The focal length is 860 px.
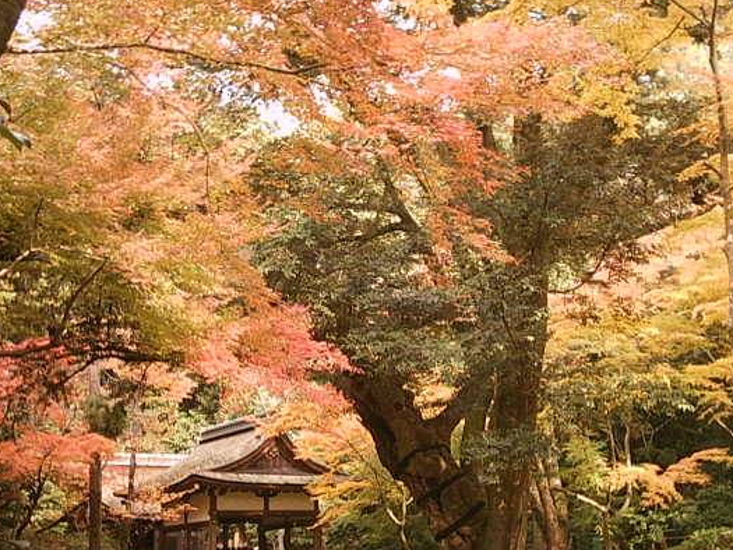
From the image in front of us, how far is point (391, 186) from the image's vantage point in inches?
408

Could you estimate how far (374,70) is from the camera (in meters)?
5.30

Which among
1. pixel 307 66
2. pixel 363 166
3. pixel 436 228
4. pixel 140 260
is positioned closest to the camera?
pixel 307 66

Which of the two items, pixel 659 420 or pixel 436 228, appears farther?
pixel 659 420

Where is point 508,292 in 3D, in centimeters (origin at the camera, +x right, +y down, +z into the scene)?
(155, 19, 927)

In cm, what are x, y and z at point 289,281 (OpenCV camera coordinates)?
(-91, 8, 1024)

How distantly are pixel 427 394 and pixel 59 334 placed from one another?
717 centimetres

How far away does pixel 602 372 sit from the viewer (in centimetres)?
1072

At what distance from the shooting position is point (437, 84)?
620cm

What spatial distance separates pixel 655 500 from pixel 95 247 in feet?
42.5

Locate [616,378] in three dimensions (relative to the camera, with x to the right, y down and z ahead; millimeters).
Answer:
(3077, 1280, 10412)

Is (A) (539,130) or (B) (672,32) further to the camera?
(A) (539,130)

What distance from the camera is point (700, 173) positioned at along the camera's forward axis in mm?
8850

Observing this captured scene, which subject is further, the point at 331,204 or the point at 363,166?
the point at 331,204

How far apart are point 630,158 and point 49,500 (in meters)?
13.1

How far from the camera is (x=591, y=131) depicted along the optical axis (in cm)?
931

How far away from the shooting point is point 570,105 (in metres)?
8.96

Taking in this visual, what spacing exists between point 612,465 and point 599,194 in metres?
9.72

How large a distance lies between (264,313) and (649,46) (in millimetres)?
4417

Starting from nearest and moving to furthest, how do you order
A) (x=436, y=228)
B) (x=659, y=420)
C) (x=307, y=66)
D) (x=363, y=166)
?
(x=307, y=66), (x=363, y=166), (x=436, y=228), (x=659, y=420)

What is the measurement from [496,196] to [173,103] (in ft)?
14.3

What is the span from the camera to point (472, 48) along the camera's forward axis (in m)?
6.12

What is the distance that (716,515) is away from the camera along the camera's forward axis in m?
16.8
